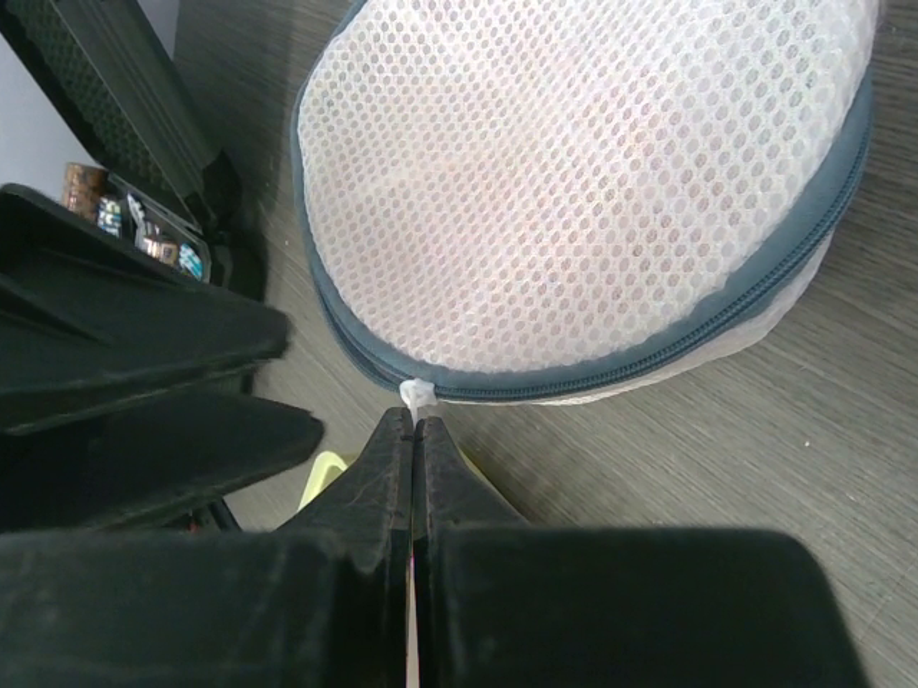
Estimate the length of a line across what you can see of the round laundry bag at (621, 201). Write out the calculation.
Actual size ≈ 15.0 cm
Edge pixels: (297, 201), (848, 201)
Size in pixels = 848 - 297 = 551 px
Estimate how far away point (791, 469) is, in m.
0.226
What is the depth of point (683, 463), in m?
0.257
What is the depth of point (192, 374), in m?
0.133
